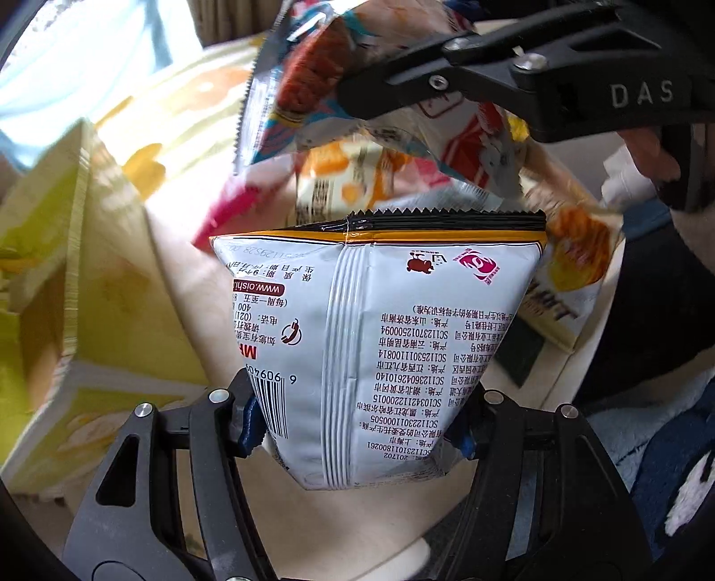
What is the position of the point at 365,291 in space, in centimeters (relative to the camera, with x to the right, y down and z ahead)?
(0.2, 0.4, 7.2)

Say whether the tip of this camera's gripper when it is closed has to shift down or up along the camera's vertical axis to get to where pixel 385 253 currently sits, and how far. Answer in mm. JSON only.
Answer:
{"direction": "up", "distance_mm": 41}

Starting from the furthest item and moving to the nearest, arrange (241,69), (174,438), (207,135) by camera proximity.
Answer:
(241,69)
(207,135)
(174,438)

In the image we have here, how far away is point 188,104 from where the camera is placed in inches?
23.11

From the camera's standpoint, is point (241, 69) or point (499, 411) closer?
point (499, 411)

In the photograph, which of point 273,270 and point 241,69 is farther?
point 241,69

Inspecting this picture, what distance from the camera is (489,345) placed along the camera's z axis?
0.065 m

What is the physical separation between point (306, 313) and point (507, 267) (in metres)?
0.056

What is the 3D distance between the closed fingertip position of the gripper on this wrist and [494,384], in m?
0.112

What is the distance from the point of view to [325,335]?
0.236 ft

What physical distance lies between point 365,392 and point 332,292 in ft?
0.096

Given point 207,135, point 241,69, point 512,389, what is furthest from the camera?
point 241,69

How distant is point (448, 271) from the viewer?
0.070m

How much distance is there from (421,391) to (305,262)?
0.160 ft

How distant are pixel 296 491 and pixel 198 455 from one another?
0.388ft

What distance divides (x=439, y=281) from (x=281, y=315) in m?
0.044

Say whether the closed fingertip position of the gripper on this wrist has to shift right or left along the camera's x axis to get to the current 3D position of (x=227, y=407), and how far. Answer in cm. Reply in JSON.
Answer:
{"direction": "left", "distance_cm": 4.3}

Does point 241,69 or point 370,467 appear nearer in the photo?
point 370,467

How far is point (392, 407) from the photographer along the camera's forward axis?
7.1 centimetres

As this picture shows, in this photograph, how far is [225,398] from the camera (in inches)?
3.15

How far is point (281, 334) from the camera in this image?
0.074 meters

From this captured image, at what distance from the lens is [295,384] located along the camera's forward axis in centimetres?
7.4

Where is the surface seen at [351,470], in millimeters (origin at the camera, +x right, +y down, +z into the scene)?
(-2, 67, 77)

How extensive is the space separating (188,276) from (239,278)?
0.160 m

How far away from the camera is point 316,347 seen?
72mm

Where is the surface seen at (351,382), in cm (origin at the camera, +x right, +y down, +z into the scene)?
(-0.2, 3.0, 7.2)

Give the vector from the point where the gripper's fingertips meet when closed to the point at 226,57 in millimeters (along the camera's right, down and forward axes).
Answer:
(-506, -872, 587)
